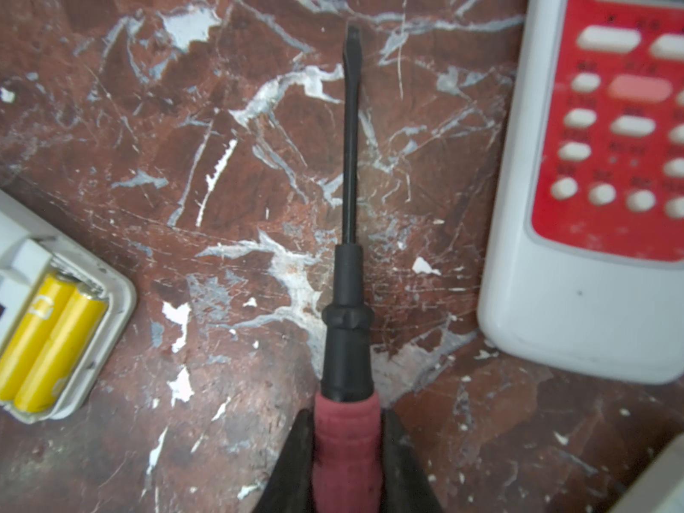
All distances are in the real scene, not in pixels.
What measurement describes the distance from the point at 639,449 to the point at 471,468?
0.05 meters

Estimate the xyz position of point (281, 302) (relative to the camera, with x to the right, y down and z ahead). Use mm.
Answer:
(-21, 15, 102)

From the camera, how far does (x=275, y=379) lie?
0.10m

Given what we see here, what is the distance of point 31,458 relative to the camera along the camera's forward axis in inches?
4.28

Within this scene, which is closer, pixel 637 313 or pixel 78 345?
pixel 637 313

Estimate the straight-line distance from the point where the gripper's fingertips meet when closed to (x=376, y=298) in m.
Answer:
0.04

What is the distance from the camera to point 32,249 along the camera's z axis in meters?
0.10

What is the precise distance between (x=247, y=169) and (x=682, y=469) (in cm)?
15.6

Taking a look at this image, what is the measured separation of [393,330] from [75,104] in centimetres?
14.4

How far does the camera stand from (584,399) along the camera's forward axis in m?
0.09

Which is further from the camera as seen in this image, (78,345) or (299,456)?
(78,345)

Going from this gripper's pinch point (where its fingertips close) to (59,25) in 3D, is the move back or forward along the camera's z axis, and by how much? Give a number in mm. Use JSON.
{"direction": "forward", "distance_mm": 20}

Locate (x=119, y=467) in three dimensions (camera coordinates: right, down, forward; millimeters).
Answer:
(-81, 72, 105)

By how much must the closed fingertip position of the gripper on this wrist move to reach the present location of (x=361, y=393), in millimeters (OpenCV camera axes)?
(6, -15, -13)

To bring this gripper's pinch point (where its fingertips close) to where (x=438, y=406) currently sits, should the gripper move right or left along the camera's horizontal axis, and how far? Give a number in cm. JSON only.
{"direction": "right", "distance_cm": 3.3}

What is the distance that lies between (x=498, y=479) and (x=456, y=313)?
0.171 feet

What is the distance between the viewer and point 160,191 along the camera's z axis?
0.352ft

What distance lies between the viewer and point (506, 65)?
0.320ft

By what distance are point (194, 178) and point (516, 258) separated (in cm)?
10.9

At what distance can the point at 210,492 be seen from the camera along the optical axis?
10.2 centimetres

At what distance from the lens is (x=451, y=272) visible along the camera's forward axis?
0.10 metres

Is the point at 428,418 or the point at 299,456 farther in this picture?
the point at 428,418

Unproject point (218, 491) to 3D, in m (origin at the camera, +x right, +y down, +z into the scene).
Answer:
(-0.043, 0.078, 0.102)

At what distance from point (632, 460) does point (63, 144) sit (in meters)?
0.22

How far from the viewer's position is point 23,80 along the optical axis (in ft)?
0.37
